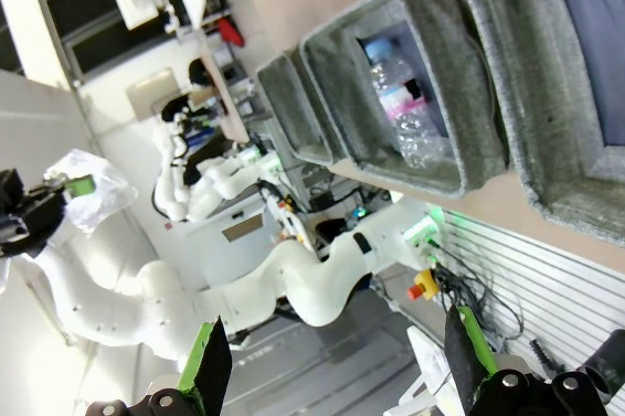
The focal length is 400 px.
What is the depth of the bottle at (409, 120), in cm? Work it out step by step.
Real size: about 17.5 cm
Endpoints: (375, 41), (429, 166)
Size in the image = sqrt((429 - 375)^2 + (166 - 41)^2) = 136 px
Distance = focal length * real size / size in the image = 400 * 17.5 / 136 = 51.5 cm
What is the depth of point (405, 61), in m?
0.48
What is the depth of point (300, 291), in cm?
85.7
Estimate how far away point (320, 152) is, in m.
0.83
